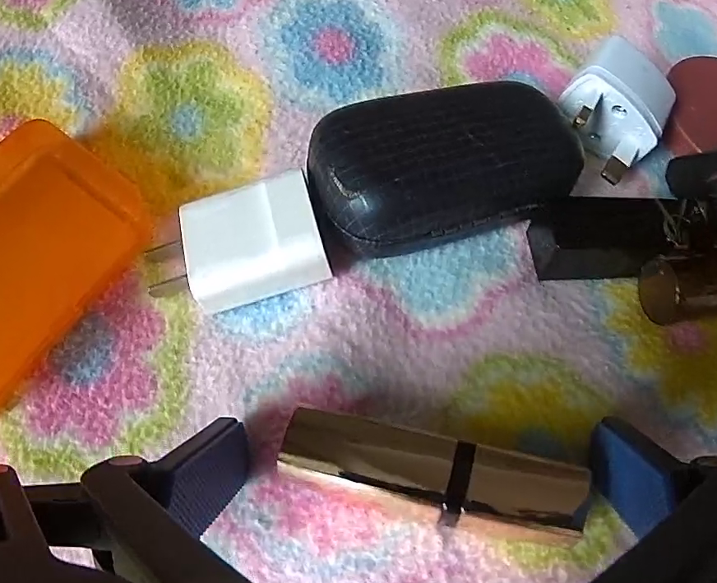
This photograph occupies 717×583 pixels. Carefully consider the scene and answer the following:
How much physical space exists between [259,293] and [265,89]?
8.2cm

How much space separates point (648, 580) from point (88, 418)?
14.1 cm

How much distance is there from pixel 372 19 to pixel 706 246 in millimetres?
148

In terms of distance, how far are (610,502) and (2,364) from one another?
15.7cm

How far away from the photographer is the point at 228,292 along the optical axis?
16.4 centimetres

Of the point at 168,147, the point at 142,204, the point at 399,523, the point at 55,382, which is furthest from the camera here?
the point at 168,147

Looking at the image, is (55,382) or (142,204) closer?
(55,382)

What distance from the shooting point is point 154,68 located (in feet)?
0.666

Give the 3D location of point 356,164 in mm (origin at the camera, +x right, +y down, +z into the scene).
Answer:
(-1, -34, 163)

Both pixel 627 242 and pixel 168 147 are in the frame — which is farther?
pixel 168 147

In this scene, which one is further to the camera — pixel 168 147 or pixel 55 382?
pixel 168 147

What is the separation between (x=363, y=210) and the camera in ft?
0.526

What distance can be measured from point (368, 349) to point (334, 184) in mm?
45

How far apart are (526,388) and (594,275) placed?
0.147 ft

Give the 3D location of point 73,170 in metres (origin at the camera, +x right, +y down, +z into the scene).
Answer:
(-0.086, -0.036, 0.168)

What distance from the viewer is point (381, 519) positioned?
13.5 centimetres

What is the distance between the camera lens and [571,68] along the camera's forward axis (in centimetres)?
22.7

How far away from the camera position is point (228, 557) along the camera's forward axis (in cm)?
13.4

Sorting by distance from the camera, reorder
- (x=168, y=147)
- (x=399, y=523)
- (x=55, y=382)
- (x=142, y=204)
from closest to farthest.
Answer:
(x=399, y=523), (x=55, y=382), (x=142, y=204), (x=168, y=147)

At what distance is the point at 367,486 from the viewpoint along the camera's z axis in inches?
5.12

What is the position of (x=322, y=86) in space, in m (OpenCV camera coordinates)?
(-0.014, -0.073, 0.210)

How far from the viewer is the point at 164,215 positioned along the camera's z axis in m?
0.187

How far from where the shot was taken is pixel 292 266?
163mm
